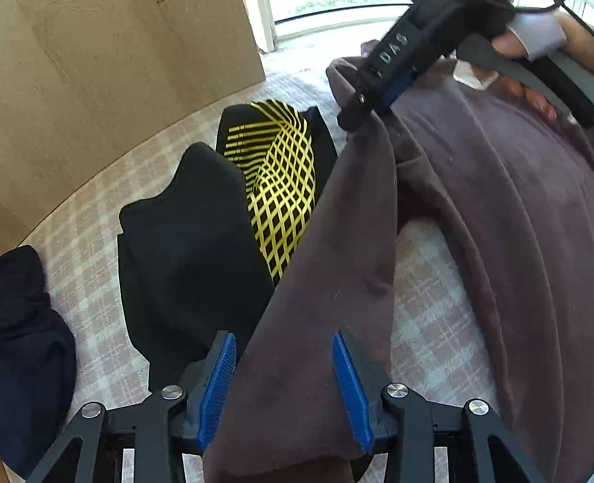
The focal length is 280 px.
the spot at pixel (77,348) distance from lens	18cm
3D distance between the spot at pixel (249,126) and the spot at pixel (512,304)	24cm
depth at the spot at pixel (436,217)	19cm
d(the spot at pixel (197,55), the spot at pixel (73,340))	30cm
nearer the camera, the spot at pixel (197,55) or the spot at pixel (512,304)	The spot at pixel (512,304)
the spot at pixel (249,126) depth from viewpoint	21cm
